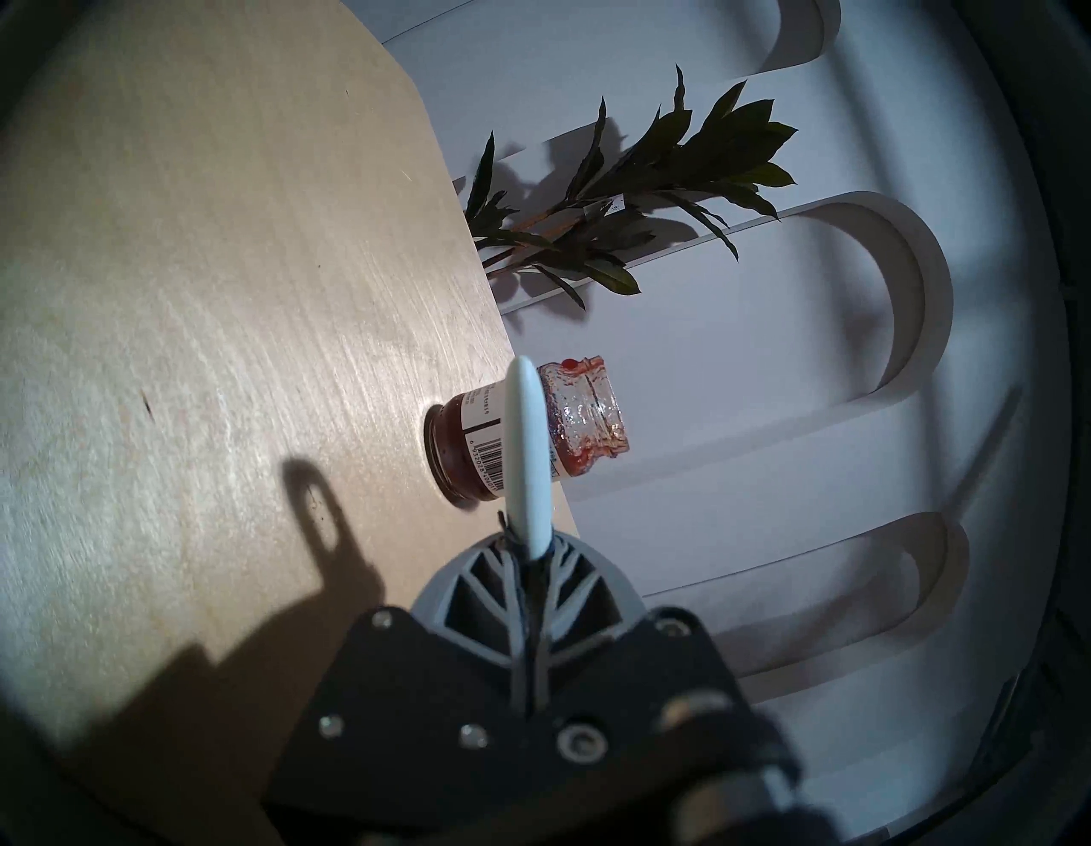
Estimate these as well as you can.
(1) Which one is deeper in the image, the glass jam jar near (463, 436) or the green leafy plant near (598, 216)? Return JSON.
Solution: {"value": "green leafy plant"}
